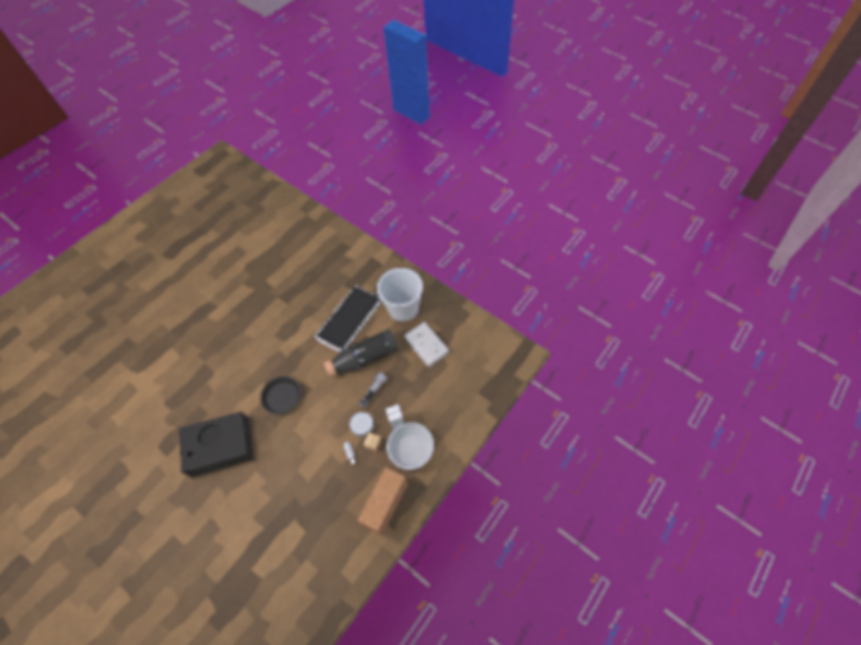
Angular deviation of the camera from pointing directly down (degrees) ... 29
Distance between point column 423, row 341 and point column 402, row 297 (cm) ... 12
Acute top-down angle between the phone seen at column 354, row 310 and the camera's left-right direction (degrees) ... 59
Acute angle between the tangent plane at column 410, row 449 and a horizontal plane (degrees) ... 0
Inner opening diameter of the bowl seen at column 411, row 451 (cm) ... 8
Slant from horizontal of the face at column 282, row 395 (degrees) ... 0
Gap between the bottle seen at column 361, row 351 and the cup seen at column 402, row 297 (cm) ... 3
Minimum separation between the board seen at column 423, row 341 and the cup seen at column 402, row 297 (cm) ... 3
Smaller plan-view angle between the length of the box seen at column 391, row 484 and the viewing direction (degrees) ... 31
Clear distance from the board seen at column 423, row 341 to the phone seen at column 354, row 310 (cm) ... 9
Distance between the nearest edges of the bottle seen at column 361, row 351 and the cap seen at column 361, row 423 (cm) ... 8
